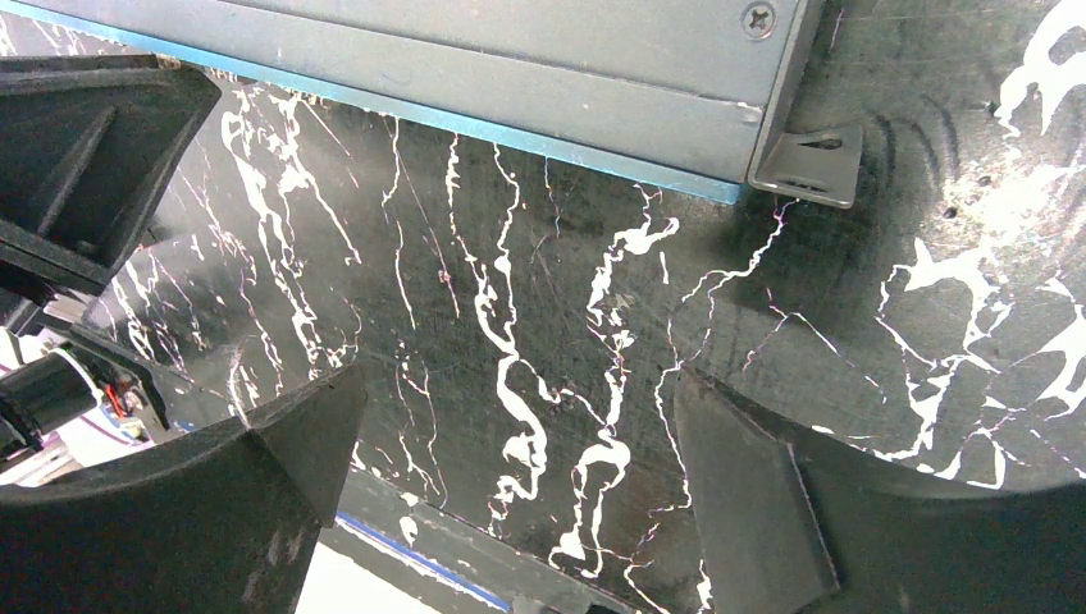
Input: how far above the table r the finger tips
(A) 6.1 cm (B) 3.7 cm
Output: A
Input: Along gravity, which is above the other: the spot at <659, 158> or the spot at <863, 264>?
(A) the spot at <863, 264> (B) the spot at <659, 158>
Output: B
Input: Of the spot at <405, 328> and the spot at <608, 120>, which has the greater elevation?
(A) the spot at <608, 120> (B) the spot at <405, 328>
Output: A
